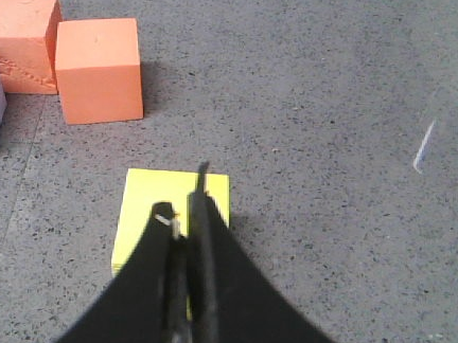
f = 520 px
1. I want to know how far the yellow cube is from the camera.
Approximately 29.8cm
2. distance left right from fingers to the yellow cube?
Left 1.9cm
